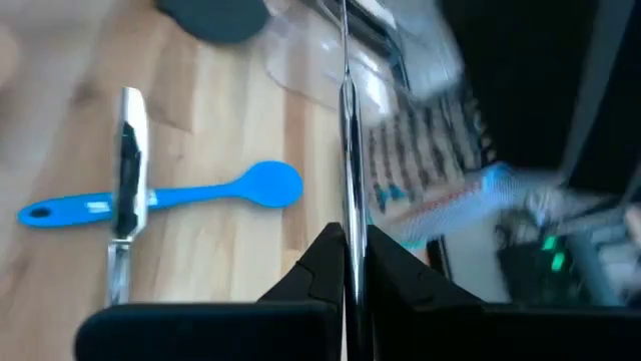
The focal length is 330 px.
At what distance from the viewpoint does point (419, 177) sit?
0.307 meters

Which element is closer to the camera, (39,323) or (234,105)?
(39,323)

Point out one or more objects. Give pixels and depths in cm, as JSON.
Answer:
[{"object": "blue spoon", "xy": [200, 196], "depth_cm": 24.4}]

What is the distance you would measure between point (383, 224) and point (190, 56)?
0.812ft

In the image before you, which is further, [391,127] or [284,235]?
[391,127]

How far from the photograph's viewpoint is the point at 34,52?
22.0cm

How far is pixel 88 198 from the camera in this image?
19.6 centimetres

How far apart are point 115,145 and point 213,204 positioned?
80mm

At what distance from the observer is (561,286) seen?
2253 millimetres

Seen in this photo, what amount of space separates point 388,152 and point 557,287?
8.545 ft

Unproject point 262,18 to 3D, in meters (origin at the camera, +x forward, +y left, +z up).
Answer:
(0.357, 0.064, 0.180)

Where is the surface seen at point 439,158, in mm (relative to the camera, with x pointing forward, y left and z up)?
(296, -107, 21)

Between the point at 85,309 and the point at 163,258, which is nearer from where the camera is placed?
the point at 85,309

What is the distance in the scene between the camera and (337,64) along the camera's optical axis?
1.535ft

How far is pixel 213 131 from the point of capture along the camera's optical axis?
28.9 cm

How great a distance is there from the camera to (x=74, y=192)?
8.01 inches

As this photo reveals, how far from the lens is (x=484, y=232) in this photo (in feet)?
8.558

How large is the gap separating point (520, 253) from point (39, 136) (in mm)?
2922
